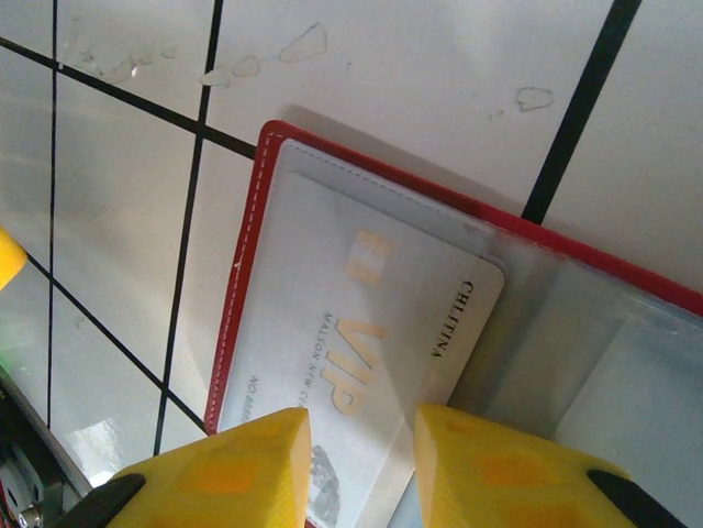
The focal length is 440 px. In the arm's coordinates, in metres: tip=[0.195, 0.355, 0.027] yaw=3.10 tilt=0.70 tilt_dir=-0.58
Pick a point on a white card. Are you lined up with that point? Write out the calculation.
White card: at (361, 330)
Spot straight below the gripper: (373, 420)
Error right in the image: about -0.002 m
Error up in the image: about 0.020 m
Image right, in the arm's axes = (cos(yaw), sin(yaw)) = (cos(3.10), sin(3.10)) = (-0.999, 0.042)
Image up, in the arm's axes = (-sin(yaw), cos(yaw)) = (-0.042, -0.999)
Move = error right * image right + error up * image up = -0.002 * (-0.999, 0.042) + 0.020 * (-0.042, -0.999) = (0.001, -0.020) m
New position = tip + move = (0.195, 0.355) + (0.001, -0.020) = (0.196, 0.335) m
Distance to move = sqrt(0.001^2 + (-0.020)^2) = 0.02002 m
Lined up (within 0.02 m)? 0.02002 >= 0.02, so no
